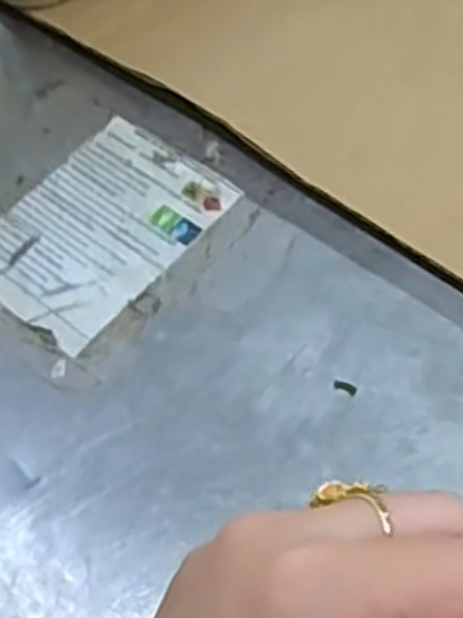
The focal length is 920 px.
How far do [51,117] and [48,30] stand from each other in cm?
4.7

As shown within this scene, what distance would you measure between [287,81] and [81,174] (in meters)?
0.092

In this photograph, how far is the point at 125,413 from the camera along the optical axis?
330 mm

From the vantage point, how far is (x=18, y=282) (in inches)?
14.31

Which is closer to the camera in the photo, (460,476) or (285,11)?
(460,476)

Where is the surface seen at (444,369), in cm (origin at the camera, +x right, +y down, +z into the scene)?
(7.4, 2.1, 31.6)

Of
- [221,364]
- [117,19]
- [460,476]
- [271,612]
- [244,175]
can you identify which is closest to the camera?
[271,612]

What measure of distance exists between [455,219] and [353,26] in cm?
12.1

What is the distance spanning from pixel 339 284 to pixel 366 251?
1.7 cm

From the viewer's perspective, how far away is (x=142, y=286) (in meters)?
0.357

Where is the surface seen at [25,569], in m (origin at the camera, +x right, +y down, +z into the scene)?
(-0.066, 0.084, 0.299)

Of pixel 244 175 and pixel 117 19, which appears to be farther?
pixel 117 19

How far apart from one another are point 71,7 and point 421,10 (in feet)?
0.501

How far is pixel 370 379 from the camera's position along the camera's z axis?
320mm

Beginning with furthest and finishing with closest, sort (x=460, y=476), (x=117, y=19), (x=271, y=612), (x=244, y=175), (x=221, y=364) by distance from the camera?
(x=117, y=19), (x=244, y=175), (x=221, y=364), (x=460, y=476), (x=271, y=612)

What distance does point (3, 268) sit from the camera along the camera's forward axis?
36.9 centimetres

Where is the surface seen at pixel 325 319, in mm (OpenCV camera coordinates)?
(34, 4, 336)

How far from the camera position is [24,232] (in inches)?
14.91

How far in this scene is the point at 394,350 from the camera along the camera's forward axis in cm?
32.4

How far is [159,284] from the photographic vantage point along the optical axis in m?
0.356

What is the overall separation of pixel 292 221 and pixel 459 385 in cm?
9.5

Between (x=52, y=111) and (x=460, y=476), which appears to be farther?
(x=52, y=111)

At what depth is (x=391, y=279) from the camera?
13.32 inches
